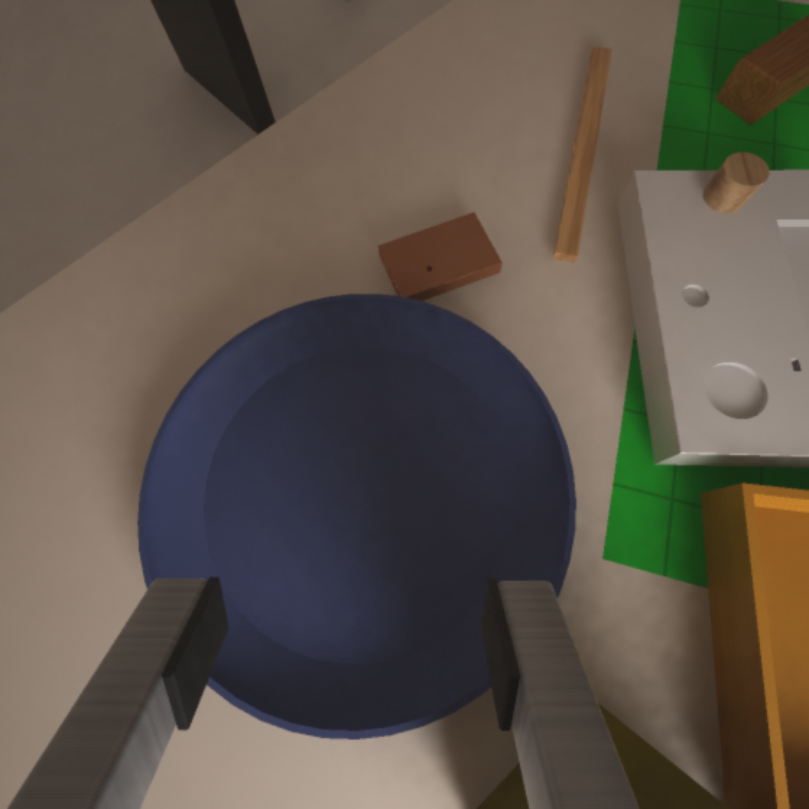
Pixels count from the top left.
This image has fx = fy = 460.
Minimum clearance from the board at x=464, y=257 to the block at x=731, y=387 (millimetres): 86 millimetres
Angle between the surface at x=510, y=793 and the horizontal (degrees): 90 degrees
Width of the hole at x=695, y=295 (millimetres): 16 millimetres
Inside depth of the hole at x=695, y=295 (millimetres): 3 millimetres
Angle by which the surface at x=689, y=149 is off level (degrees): 0 degrees
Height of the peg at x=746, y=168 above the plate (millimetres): 22 millimetres
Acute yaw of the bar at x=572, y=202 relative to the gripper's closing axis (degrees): 76 degrees
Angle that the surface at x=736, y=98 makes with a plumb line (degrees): 0 degrees
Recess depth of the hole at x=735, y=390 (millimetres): 4 millimetres
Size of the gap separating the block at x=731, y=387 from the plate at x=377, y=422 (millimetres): 56 millimetres
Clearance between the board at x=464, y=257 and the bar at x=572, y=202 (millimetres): 39 millimetres
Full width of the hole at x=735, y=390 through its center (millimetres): 34 millimetres
